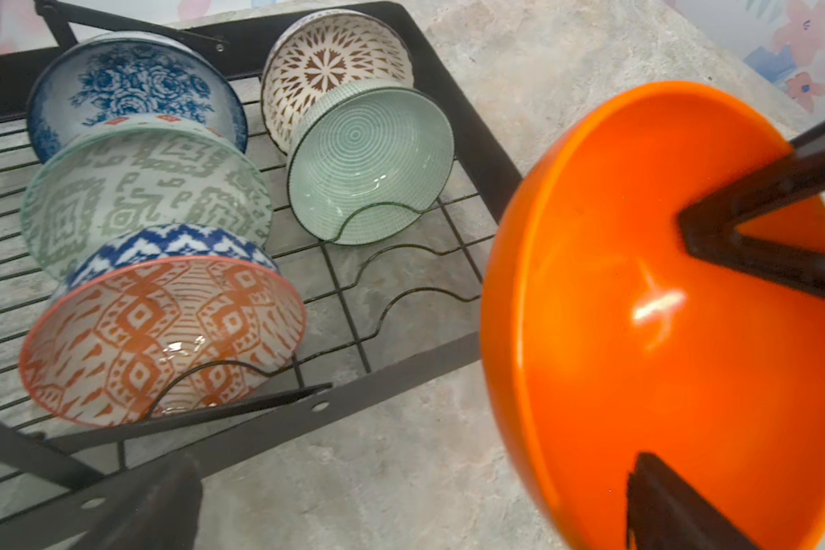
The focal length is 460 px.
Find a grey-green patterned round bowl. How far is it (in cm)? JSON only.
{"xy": [372, 137], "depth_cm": 31.6}
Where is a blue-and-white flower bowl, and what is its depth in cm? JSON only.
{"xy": [131, 72], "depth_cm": 29.9}
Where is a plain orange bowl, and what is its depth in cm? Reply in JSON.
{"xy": [646, 350], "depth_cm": 15.0}
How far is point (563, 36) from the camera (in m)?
0.53
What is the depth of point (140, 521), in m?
0.07
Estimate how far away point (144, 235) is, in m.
0.20
